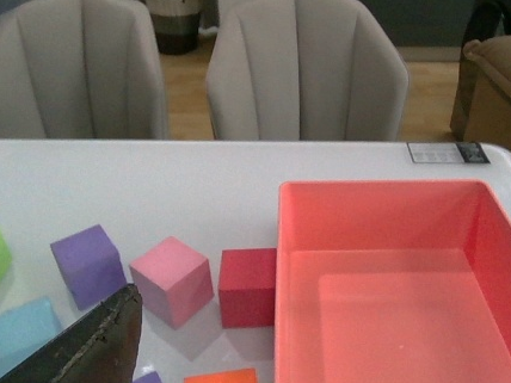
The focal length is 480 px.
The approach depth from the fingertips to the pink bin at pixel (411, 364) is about 10.2 in.
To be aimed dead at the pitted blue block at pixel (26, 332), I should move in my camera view down.
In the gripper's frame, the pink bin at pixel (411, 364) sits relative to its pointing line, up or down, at 13.0 in down.
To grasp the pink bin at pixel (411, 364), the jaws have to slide right.
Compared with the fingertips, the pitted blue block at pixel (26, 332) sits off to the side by 10.1 in to the left.
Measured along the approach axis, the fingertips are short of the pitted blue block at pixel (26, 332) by 9.1 in.
